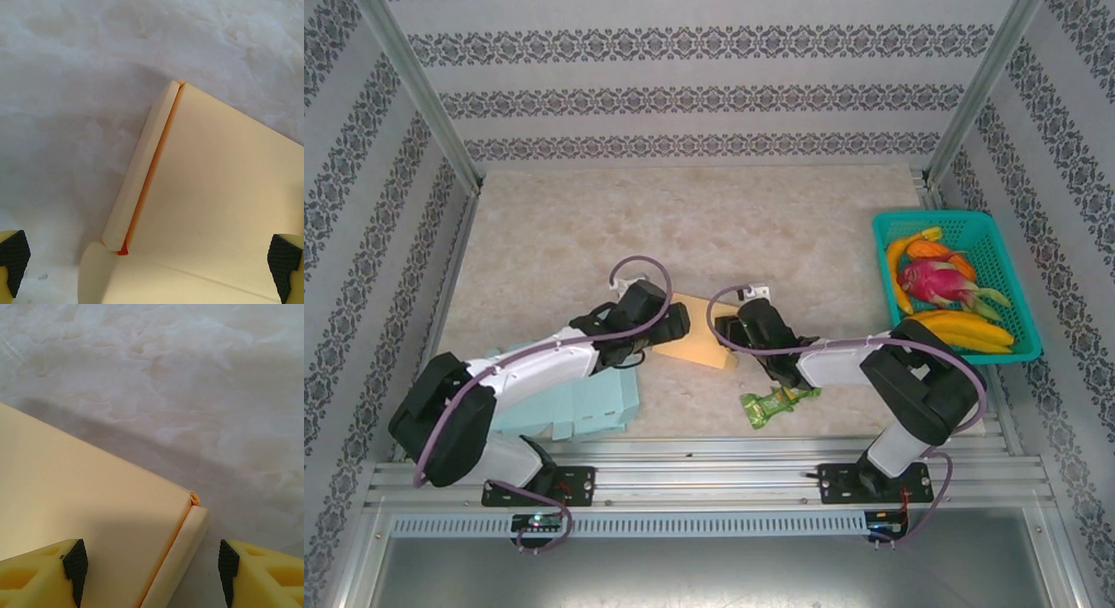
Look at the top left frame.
depth from camera for the paper box near (227, 202)
Measure in mm. No need to be exact. Format: JSON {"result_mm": 144}
How far does the camera sit from the spot at pixel (94, 162) (mm)? No need to be exact. Format: JSON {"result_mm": 164}
How far into the scene is the spot at pixel (13, 210), counting from the camera (mm)? No need to be exact. Format: JSON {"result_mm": 143}
Which is closer to where the photo was taken from, the spot at pixel (131, 250) or the spot at pixel (25, 35)? Format: JSON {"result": "spot at pixel (131, 250)"}
